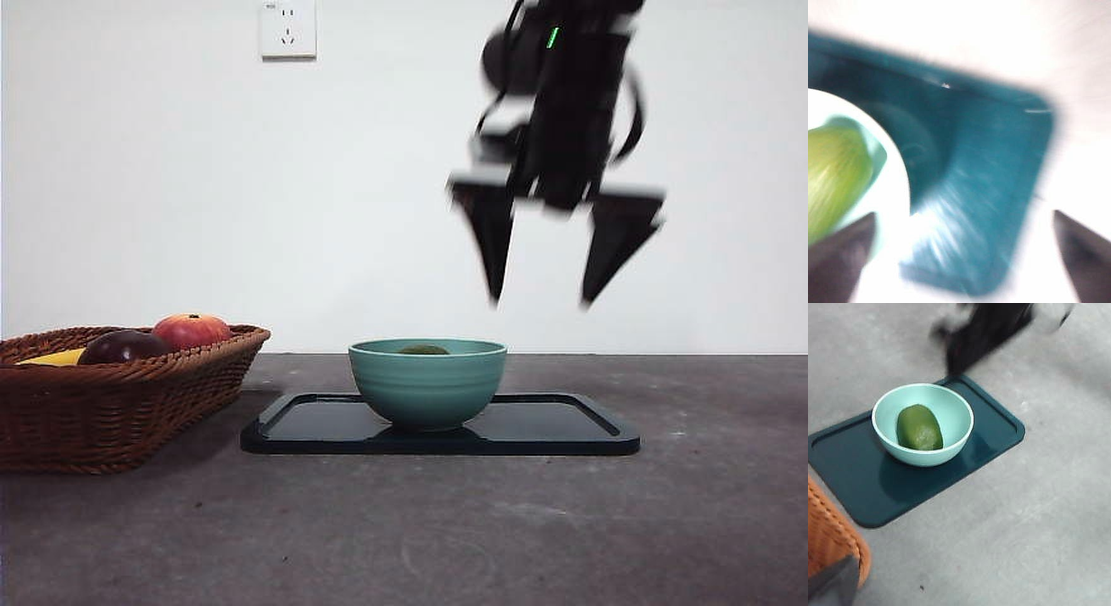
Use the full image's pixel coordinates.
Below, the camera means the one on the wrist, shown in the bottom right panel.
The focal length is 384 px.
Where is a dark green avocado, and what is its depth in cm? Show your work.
Position in the image: (921, 426)
Endpoints: (897, 427), (939, 427)
Span in the image = 939 - 897 = 42 px
Physical span: about 5.1 cm
Depth = focal length * physical span / span in the image = 384 * 5.1 / 42 = 46.6 cm
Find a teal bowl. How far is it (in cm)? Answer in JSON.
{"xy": [961, 421], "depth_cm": 50.0}
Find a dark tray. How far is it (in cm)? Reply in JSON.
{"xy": [988, 437], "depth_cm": 54.0}
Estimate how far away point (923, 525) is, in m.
0.442
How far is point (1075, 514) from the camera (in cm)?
48.0
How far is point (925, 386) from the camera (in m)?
0.509
